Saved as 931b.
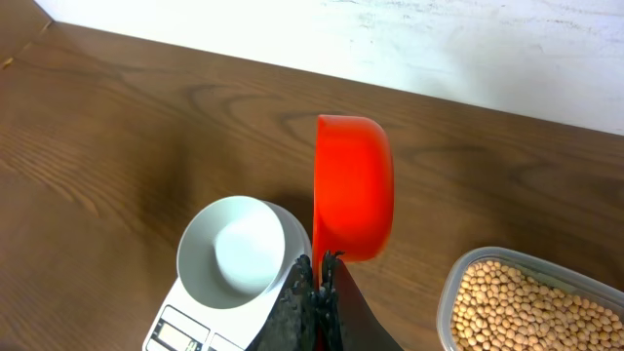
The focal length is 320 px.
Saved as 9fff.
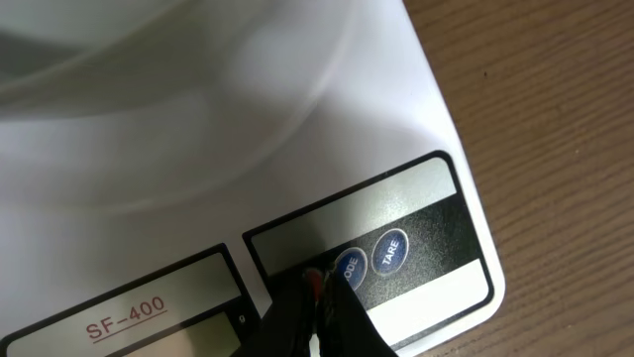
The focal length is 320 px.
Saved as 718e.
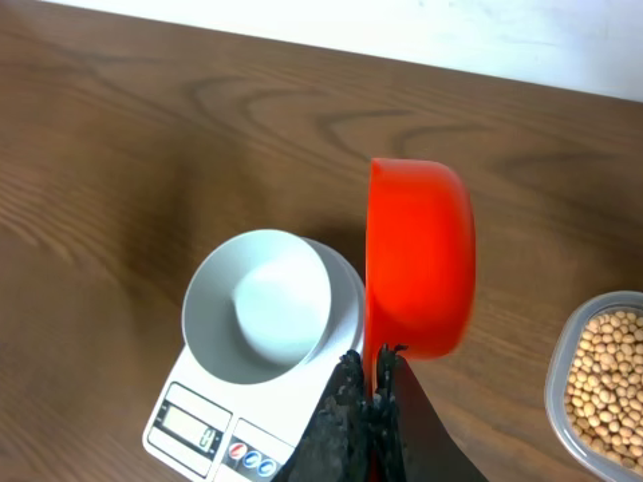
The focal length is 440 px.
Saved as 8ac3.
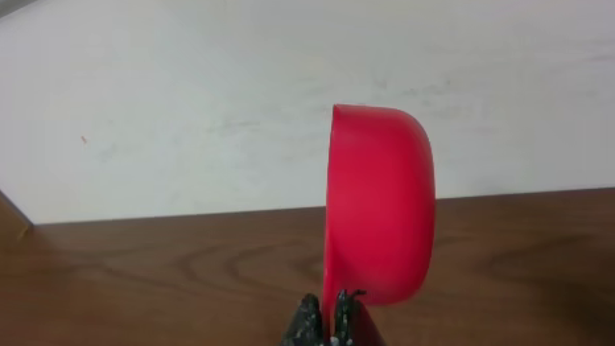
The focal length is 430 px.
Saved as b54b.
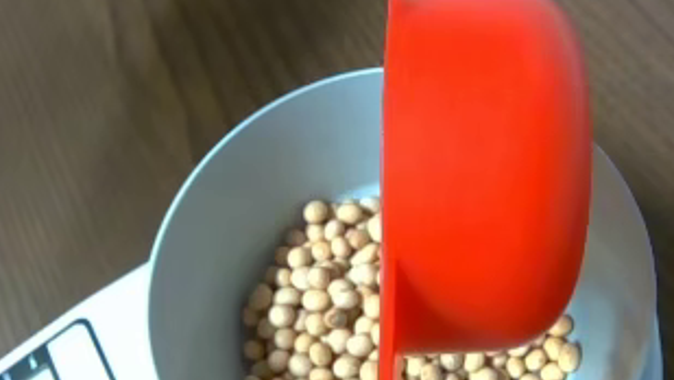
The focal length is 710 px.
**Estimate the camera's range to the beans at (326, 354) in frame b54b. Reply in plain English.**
The beans at (326, 354) in frame b54b appears at a camera distance of 19.2 centimetres.

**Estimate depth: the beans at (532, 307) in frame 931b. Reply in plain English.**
The beans at (532, 307) in frame 931b appears at a camera distance of 28.1 centimetres.

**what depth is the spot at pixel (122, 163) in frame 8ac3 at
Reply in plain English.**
Measured from the camera, the spot at pixel (122, 163) in frame 8ac3 is 68.3 centimetres away.

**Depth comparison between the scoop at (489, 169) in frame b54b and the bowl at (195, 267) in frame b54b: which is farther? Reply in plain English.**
Between the bowl at (195, 267) in frame b54b and the scoop at (489, 169) in frame b54b, the one that lies farther from the camera is the bowl.

